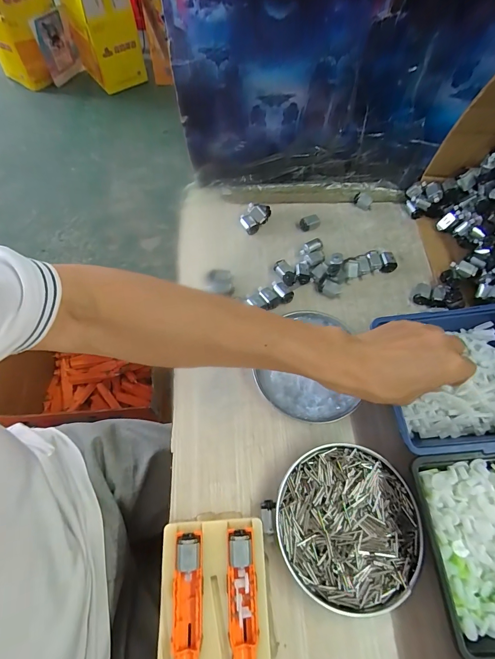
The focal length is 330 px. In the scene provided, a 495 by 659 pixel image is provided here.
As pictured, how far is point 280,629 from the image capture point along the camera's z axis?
0.285 meters

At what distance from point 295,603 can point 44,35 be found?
2308 mm

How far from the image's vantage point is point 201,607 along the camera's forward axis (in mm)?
275

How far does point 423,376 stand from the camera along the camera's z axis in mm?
268

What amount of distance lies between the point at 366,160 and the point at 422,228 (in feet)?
0.441

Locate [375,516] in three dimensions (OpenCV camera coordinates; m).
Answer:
(0.120, 0.176, 0.309)

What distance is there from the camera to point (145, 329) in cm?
24.1

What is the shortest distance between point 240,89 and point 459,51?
0.258 metres

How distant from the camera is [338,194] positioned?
1.699 feet

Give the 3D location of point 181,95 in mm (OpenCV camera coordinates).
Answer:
(-81, -290, 407)

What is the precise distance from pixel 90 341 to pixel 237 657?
0.278 meters

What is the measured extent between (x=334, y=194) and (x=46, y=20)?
190.2 centimetres

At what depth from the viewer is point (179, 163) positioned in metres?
1.533

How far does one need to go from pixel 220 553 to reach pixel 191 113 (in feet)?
1.619

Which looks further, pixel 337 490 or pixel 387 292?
pixel 387 292

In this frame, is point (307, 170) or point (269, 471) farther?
point (307, 170)

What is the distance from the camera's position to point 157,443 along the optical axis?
44.0cm

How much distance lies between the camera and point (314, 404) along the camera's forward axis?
1.187ft

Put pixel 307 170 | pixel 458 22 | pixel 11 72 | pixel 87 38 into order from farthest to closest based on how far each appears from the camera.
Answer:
pixel 11 72, pixel 87 38, pixel 307 170, pixel 458 22

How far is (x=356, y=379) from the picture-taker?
0.264m

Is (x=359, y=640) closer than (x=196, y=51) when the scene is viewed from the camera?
Yes

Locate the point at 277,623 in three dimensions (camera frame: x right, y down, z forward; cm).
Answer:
(2.6, 25.7, 28.6)

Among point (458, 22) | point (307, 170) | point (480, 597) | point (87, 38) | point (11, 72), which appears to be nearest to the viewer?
point (480, 597)
